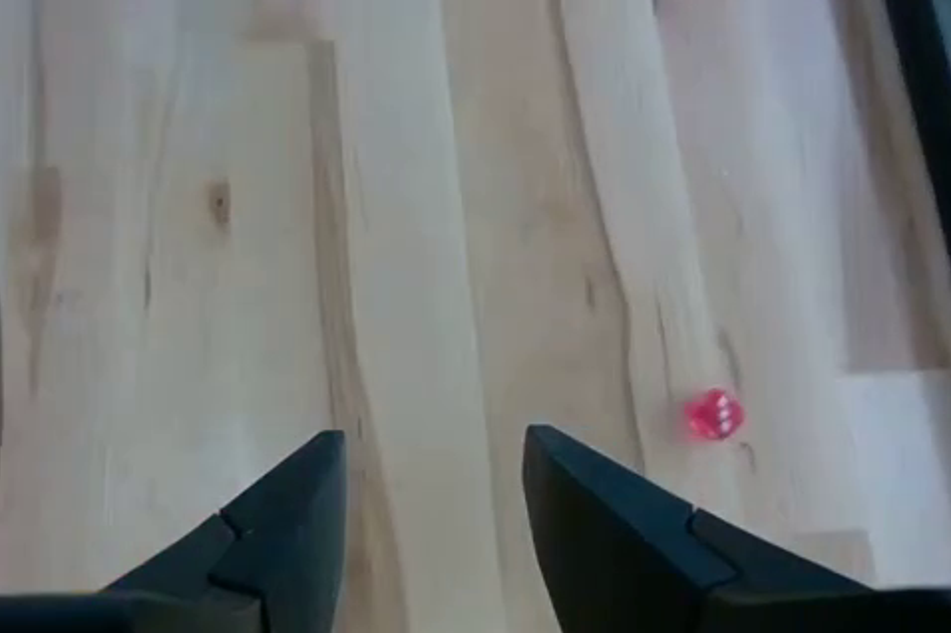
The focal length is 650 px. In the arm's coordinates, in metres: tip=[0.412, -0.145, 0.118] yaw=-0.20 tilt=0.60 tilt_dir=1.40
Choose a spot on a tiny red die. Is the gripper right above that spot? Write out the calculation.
Tiny red die: pixel (715, 417)
Going straight down, the gripper lands at: (421, 491)
Gap right in the image: about 0.103 m
Gap up in the image: about 0.026 m
Image right, in the arm's axes = (cos(yaw), sin(yaw)) = (cos(-0.20), sin(-0.20)) = (0.980, -0.199)
Image up, in the arm's axes = (-sin(yaw), cos(yaw)) = (0.199, 0.980)
Move = gap right * image right + gap up * image up = 0.103 * (0.980, -0.199) + 0.026 * (0.199, 0.980) = (0.106, 0.005) m
Target = tip + move = (0.412, -0.145) + (0.106, 0.005) = (0.518, -0.140) m
Distance to move = sqrt(0.106^2 + 0.005^2) = 0.106 m
Lined up (within 0.02 m)? 0.106 >= 0.02, so no
